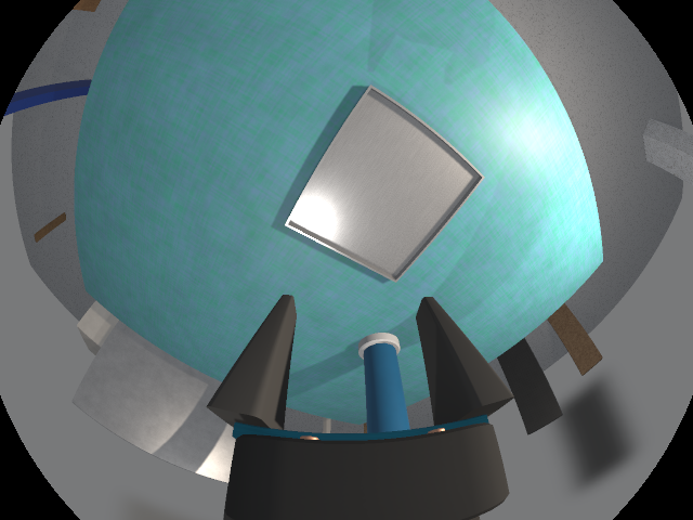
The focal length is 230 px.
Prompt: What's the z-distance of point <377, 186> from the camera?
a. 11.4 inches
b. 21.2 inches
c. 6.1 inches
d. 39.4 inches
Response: a

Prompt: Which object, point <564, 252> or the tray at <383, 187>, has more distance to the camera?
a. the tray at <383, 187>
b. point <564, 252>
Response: b

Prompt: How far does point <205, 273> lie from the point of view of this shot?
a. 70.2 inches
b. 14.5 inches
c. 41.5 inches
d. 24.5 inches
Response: b

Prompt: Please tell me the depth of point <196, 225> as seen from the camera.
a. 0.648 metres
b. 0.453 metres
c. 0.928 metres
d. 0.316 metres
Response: d

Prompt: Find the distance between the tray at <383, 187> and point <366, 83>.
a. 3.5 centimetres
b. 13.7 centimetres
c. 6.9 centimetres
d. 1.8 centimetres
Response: b

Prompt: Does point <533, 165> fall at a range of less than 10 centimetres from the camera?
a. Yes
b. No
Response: b

